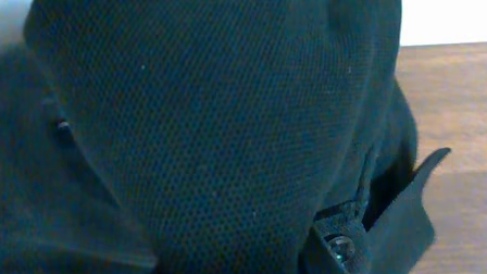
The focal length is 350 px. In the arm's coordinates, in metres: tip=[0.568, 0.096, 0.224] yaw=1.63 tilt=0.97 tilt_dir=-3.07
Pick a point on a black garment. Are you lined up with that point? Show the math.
Black garment: at (208, 113)
Where the gripper would land, going straight down: (248, 217)
Gap right in the image ~ -0.007 m
Gap up in the image ~ 0.012 m
Image right, in the arm's axes = (cos(yaw), sin(yaw)) = (cos(1.63), sin(1.63)) = (-0.059, 0.998)
Image up, in the arm's axes = (-sin(yaw), cos(yaw)) = (-0.998, -0.059)
Move = gap right * image right + gap up * image up = -0.007 * (-0.059, 0.998) + 0.012 * (-0.998, -0.059) = (-0.012, -0.008) m
New position = tip + move = (0.568, 0.096) + (-0.012, -0.008) = (0.556, 0.088) m
Distance to move = sqrt((-0.012)**2 + (-0.008)**2) = 0.014 m
Lined up (within 0.02 m)? 0.014 < 0.02, so yes
